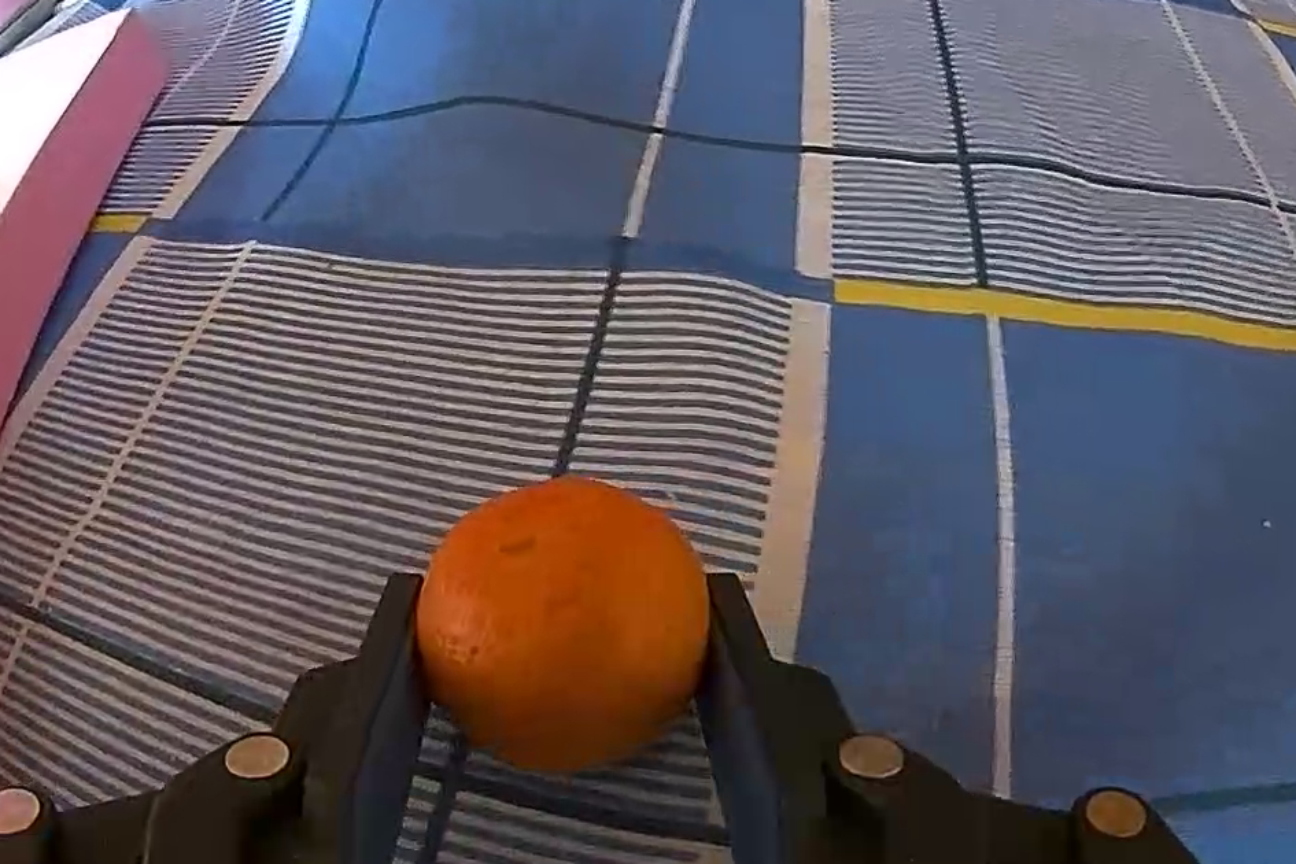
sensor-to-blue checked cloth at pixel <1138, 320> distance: 14.9 centimeters
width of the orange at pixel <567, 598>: 3.7 centimeters
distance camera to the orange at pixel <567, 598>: 9.6 centimeters
